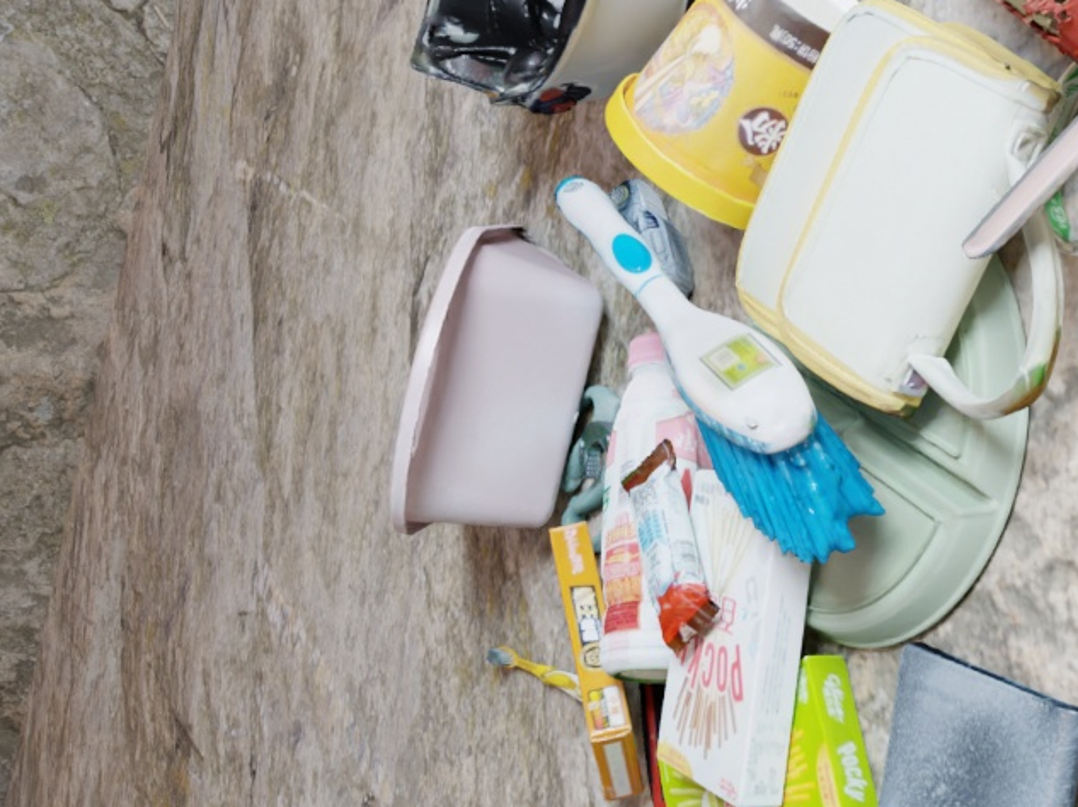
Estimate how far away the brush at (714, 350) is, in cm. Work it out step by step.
Edges: (580, 177), (824, 562)
Physical size parallel to the image plane ≈ 23.3 cm
Apparent size = √((824 − 580)² + (562 − 177)²) = 456 px
Focal length ≈ 1560 px
Distance = focal length × physical size / apparent size = 1560 × 23.3 / 456 = 79.7 cm
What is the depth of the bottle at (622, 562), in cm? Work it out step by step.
Edges: (662, 344), (604, 671)
Physical size parallel to the image plane ≈ 19.0 cm
Apparent size = √((662 − 604)² + (671 − 344)²) = 332 px
Distance = focal length × physical size / apparent size = 1560 × 19.0 / 332 = 89.3 cm
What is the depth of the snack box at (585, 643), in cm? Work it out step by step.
Edges: (566, 525), (629, 796)
Physical size parallel to the image plane ≈ 16.7 cm
Apparent size = √((629 − 566)² + (796 − 525)²) = 278 px
Distance = focal length × physical size / apparent size = 1560 × 16.7 / 278 = 93.7 cm
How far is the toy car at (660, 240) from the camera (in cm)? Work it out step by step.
Edges: (622, 182), (694, 290)
Physical size parallel to the image plane ≈ 8.1 cm
Apparent size = √((694 − 622)² + (290 − 182)²) = 130 px
Distance = focal length × physical size / apparent size = 1560 × 8.1 / 130 = 97.2 cm
